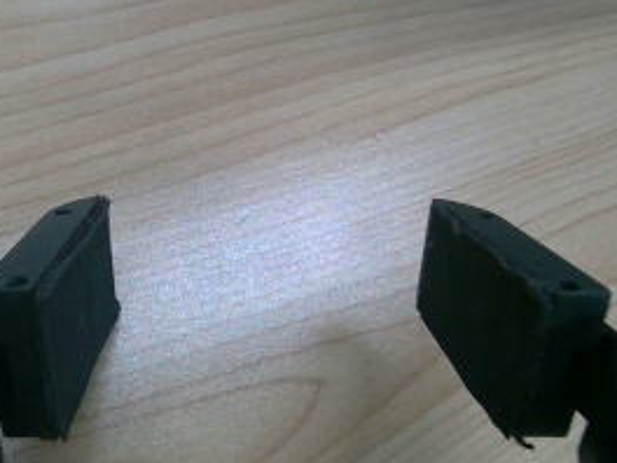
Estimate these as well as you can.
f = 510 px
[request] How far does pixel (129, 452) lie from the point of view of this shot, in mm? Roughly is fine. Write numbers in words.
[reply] Ninety millimetres.
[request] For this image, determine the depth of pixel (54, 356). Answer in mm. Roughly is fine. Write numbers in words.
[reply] Sixty-five millimetres.
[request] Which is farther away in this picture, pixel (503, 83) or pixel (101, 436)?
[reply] Pixel (503, 83).
